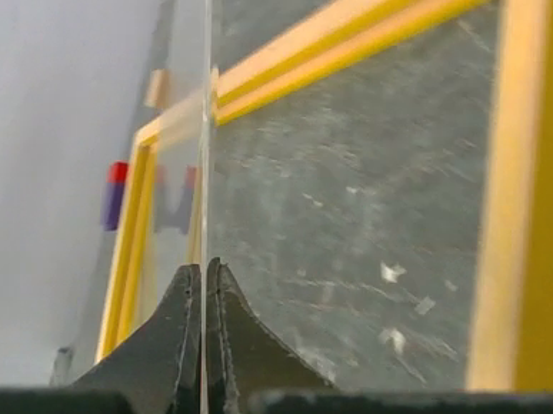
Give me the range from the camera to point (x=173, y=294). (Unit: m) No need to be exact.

0.12 metres

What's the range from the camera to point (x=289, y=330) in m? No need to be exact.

0.29 metres

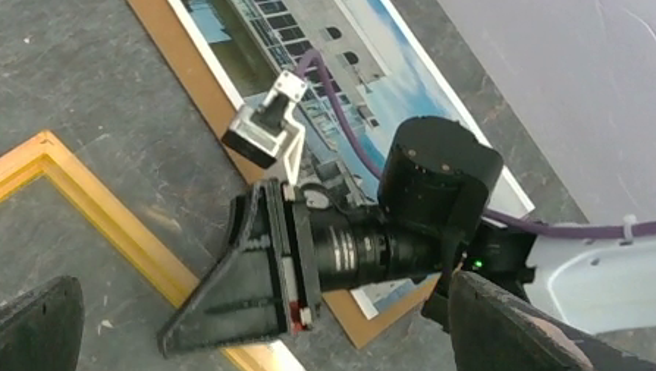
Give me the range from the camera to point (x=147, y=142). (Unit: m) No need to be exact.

0.52 metres

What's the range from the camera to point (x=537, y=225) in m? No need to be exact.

0.43 metres

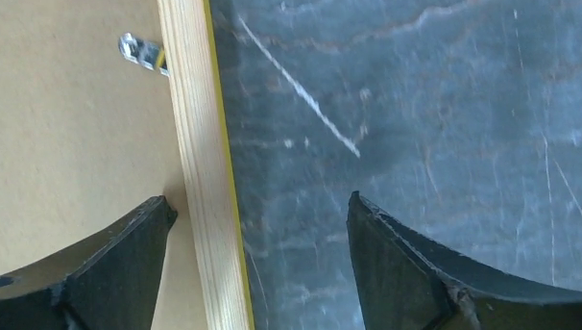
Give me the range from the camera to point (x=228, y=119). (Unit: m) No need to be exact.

0.16 metres

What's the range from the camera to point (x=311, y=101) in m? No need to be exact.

0.16 metres

